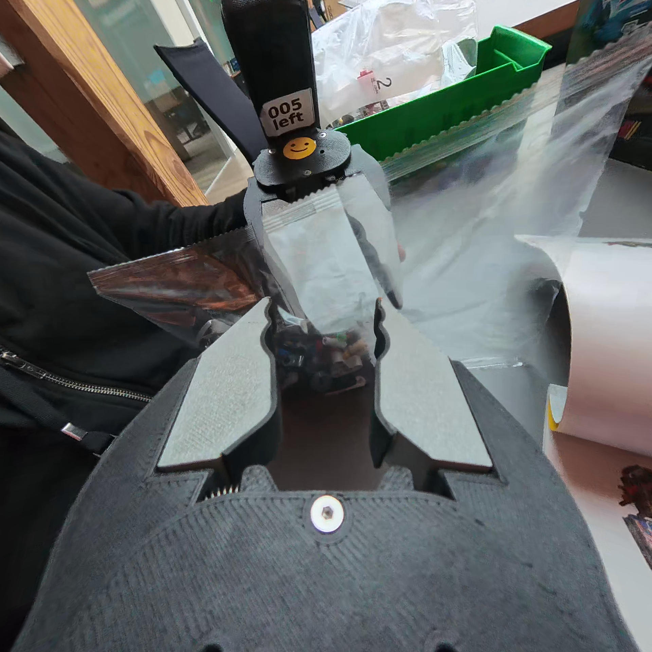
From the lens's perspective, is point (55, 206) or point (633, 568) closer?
point (633, 568)

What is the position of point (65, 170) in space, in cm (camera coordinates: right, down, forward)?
(-30.1, -17.9, 31.6)

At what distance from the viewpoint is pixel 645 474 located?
0.461ft

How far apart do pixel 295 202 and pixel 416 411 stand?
0.158 meters

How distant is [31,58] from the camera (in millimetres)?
553

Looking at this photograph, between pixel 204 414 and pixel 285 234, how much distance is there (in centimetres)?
8.9

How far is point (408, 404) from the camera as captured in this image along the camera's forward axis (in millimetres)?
76

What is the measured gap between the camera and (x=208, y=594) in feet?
0.134

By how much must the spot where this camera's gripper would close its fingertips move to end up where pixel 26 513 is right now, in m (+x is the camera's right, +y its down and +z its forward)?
(-0.211, 0.146, 0.040)

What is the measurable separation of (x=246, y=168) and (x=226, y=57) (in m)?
3.175

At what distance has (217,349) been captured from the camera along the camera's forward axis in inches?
3.79

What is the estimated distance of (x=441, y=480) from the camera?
6.0cm

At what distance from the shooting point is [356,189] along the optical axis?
185 mm

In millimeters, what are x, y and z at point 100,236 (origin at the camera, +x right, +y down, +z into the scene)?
(-265, -105, 322)

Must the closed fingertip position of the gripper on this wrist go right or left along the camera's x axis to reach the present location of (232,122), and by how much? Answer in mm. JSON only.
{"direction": "left", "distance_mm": 342}

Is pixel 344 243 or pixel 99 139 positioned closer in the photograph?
pixel 344 243

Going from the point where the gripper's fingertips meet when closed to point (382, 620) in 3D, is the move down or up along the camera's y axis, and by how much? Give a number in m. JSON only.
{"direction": "down", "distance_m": 0.055}

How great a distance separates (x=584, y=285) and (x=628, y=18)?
312 mm

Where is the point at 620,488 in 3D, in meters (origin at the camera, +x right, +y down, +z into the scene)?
(0.151, 0.084, 0.140)

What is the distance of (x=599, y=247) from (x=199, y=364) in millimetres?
233

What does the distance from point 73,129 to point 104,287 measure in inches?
32.29

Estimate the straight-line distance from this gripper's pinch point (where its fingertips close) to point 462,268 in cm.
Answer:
18.9

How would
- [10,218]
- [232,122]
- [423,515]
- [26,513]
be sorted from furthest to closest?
[232,122]
[10,218]
[26,513]
[423,515]

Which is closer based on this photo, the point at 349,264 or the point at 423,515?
the point at 423,515

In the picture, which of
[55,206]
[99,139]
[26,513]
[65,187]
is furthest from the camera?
[99,139]

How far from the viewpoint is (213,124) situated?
3.850 m

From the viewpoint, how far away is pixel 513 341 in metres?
0.212
